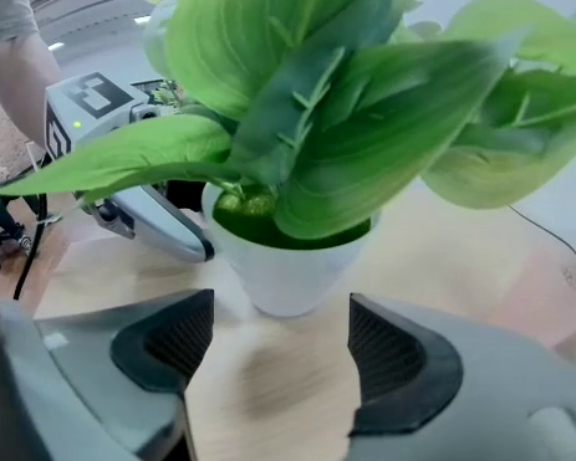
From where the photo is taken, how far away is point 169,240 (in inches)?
4.25

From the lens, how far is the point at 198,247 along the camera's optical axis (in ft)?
0.368

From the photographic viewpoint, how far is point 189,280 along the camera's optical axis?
6.49 inches

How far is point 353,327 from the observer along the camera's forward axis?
8.5 cm

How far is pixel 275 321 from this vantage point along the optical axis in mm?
143

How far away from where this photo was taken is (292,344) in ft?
0.426

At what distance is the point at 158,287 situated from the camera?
156 mm

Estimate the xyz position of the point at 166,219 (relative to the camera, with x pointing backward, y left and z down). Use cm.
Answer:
(-10.6, 7.7, -0.5)

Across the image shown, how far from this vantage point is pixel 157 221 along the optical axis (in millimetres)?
104

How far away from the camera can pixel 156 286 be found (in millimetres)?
156
